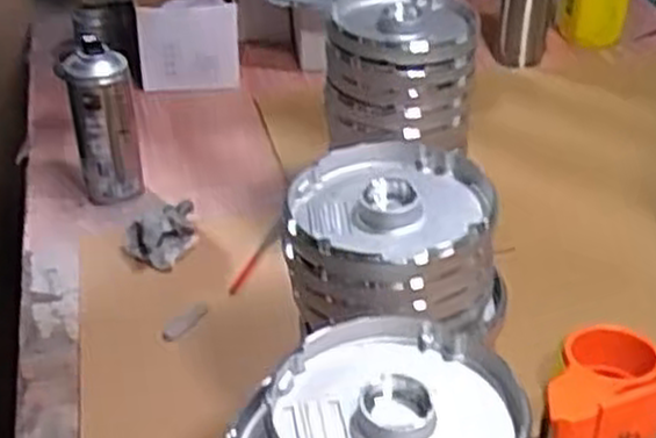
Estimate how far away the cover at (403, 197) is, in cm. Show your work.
Endpoints: (286, 195), (498, 212)
Real span ≈ 14.0 cm
Span in pixels = √((498 - 286)² + (212 - 195)²) = 213 px
Focal length ≈ 910 px
Depth = focal length · real span / span in pixels = 910 · 14.0 / 213 = 59.8 cm
